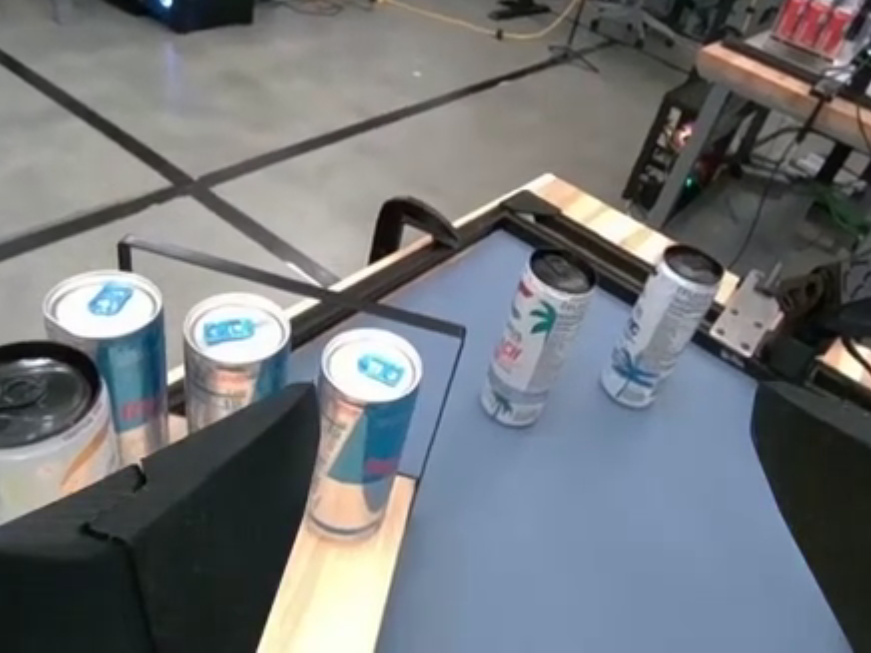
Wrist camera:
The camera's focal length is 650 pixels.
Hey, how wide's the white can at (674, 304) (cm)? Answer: About 5.5 cm, judging by the image.
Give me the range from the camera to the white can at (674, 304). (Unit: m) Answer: Estimated at 0.537 m.
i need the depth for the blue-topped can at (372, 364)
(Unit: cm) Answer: Roughly 34.1 cm.
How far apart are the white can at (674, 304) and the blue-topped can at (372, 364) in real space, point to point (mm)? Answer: ~296 mm
